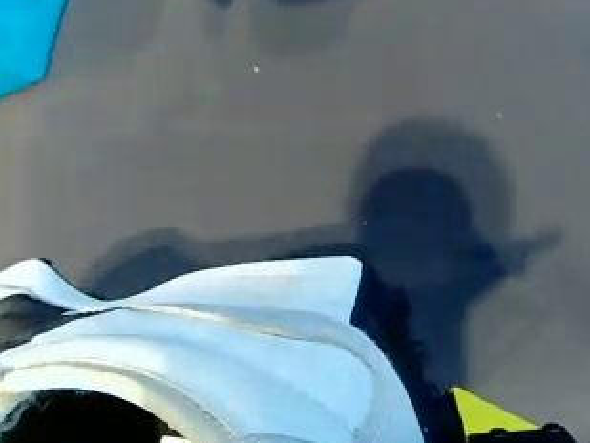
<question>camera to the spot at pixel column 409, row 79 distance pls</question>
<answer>It's roughly 9.5 inches from the lens.</answer>
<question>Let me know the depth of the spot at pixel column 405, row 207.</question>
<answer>It's 9.5 inches away.</answer>
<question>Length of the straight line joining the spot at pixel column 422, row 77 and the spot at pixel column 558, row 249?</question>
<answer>It's about 5.6 inches.</answer>
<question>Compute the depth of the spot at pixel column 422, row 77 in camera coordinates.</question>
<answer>It's 9.4 inches away.</answer>
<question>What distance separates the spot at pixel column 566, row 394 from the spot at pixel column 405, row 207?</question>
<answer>6.8 inches</answer>
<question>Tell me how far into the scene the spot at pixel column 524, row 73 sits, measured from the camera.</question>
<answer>Approximately 8.7 inches.</answer>
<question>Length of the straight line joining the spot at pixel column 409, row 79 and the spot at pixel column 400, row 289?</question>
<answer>I get 5.3 inches.</answer>
